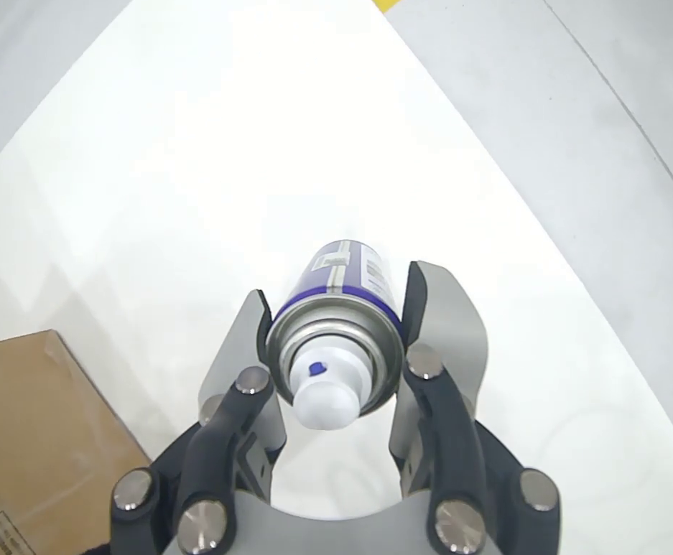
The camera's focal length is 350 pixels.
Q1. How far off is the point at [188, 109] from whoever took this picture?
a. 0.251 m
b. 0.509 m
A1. a

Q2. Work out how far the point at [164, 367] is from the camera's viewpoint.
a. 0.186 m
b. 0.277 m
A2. b

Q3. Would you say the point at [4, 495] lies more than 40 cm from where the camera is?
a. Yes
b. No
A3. b

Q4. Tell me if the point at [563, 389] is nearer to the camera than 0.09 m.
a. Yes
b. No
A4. b

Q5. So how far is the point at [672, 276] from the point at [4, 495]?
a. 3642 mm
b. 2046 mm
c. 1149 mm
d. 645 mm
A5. c

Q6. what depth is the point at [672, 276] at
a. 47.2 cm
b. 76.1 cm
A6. b

